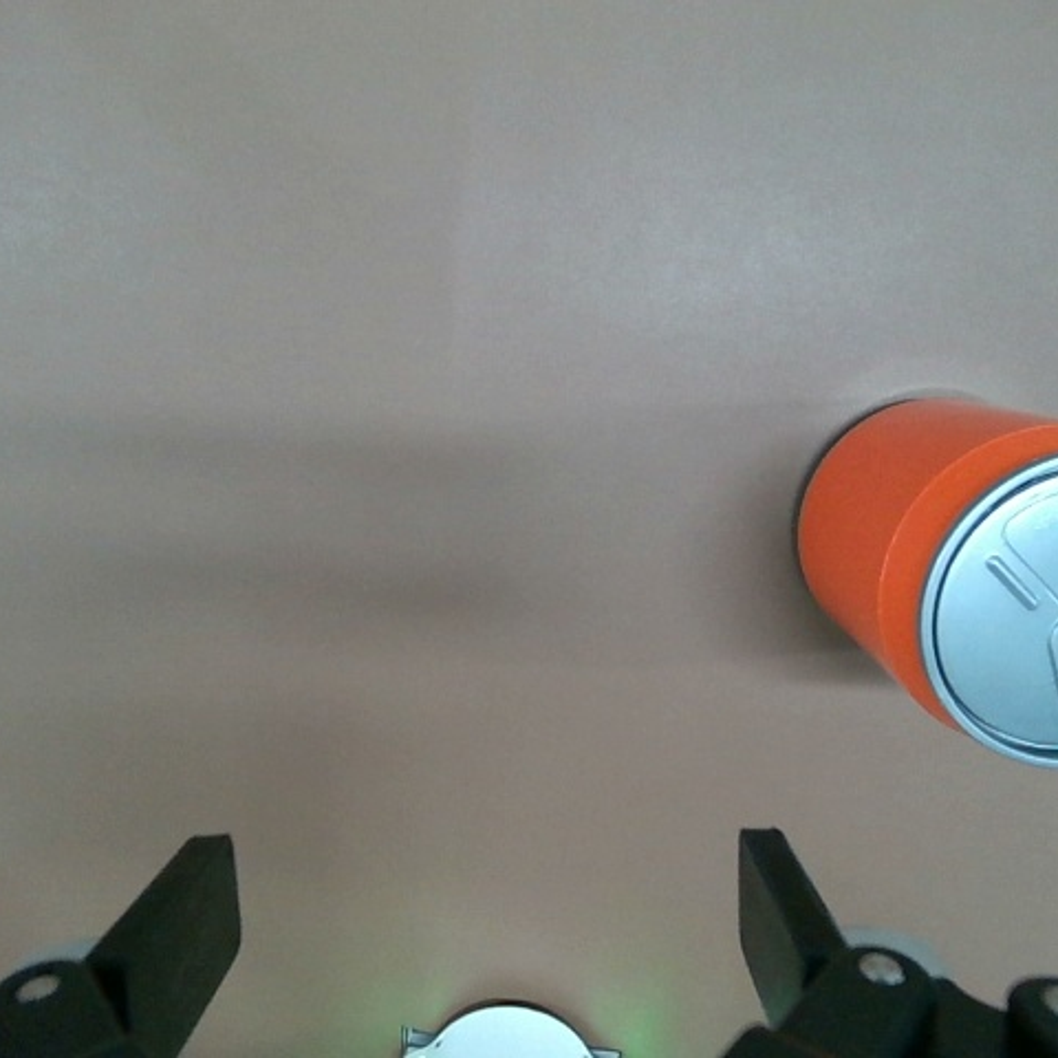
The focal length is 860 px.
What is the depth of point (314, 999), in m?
0.727
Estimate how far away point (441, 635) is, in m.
0.646
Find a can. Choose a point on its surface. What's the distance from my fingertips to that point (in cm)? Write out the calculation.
Where the fingertips would meet: at (489, 843), depth: about 16.4 cm
Can: at (1037, 571), depth: about 41.2 cm
Ahead = object depth - fingertip depth = 41.2 - 16.4 = 24.8 cm
Right of the fingertips: about 25.0 cm
Down from the fingertips: about -4.1 cm
Straight-line distance = sqrt(ahead^2 + right^2 + down^2) = sqrt(24.8^2 + 25.0^2 + (-4.1)^2) = 35.5 cm
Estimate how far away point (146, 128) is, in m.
0.567
